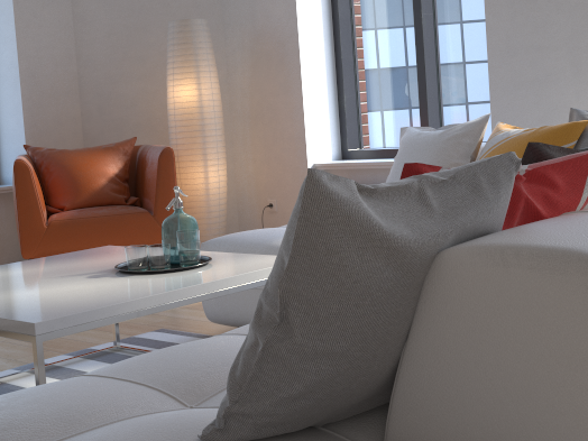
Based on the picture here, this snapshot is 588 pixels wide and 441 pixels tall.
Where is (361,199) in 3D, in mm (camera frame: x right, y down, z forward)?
(94, -30, 1397)

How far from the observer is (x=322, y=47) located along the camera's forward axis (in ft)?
20.6

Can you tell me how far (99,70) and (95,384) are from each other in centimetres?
483

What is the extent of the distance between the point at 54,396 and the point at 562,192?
1.01 meters

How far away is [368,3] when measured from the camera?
20.7ft

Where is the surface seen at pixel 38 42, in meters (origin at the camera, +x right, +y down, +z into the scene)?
(-1.64, -1.14, 6.28)

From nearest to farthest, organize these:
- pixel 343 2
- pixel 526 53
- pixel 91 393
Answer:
pixel 91 393
pixel 526 53
pixel 343 2

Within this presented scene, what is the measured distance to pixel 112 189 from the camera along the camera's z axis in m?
5.64

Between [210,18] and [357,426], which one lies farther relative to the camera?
[210,18]

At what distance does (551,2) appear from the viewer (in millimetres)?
5010

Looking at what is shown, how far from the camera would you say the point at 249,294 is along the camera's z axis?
4.06m

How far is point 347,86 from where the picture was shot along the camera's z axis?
6.40m

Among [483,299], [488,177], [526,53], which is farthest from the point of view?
[526,53]

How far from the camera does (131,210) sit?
544 centimetres

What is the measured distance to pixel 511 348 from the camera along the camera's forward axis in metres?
1.40

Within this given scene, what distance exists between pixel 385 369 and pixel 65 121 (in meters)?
5.25

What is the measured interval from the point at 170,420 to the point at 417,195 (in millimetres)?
562

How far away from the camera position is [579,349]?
4.39ft

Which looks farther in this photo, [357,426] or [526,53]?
[526,53]

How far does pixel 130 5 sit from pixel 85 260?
3.28m

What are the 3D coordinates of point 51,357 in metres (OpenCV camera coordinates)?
(-1.00, 0.56, 4.08)

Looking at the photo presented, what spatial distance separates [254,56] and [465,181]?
4.93 meters
